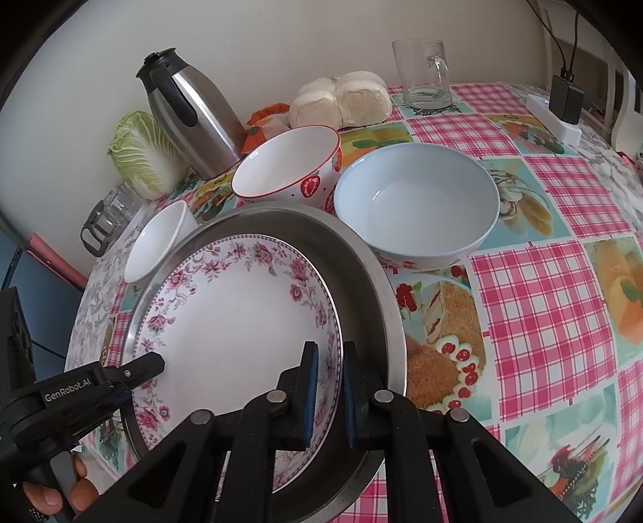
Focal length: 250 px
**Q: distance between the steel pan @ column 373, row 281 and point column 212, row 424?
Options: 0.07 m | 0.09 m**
0.09 m

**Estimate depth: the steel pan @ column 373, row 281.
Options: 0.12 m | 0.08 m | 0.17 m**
0.12 m

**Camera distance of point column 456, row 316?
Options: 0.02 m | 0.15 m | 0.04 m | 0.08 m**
0.15 m

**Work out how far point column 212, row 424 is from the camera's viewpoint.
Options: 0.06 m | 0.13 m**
0.06 m

